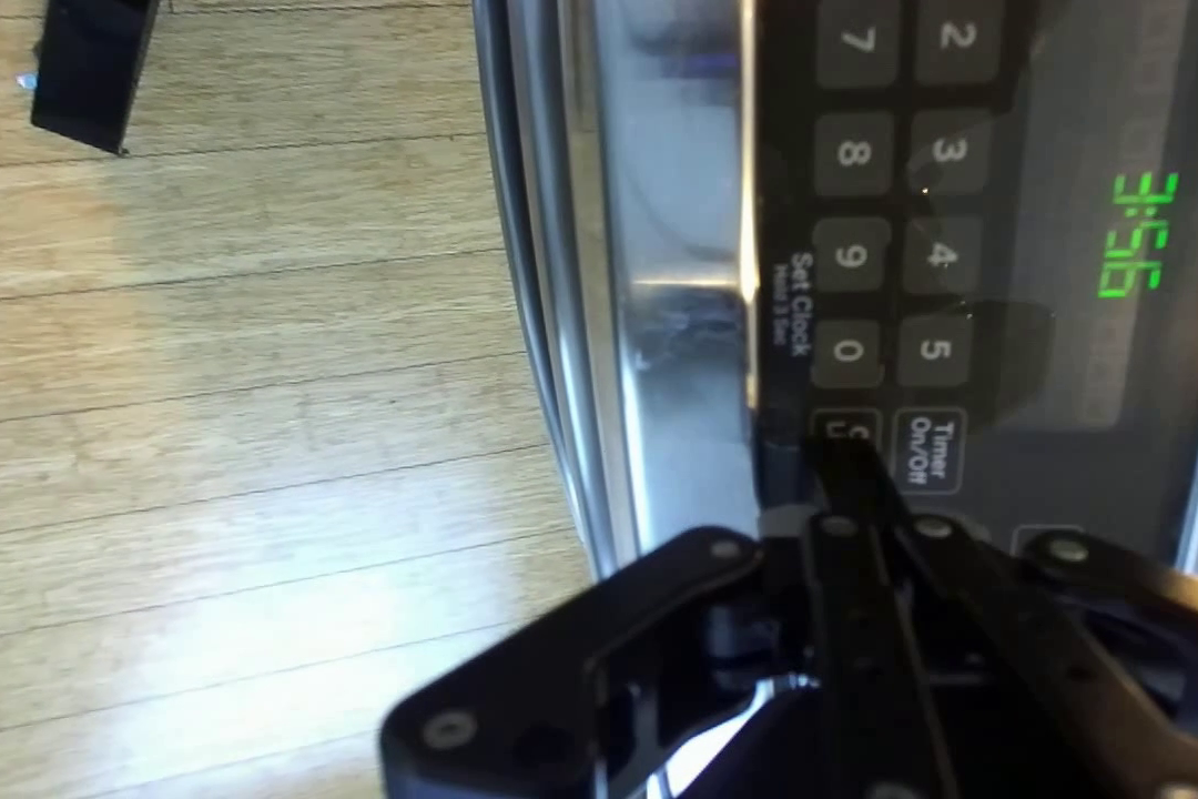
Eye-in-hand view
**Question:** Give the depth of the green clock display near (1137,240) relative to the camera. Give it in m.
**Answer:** Depth: 0.15 meters.

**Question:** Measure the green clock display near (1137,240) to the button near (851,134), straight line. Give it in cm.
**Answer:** Approximately 6 centimeters.

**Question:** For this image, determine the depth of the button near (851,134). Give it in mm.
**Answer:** Looks like 147 millimeters.

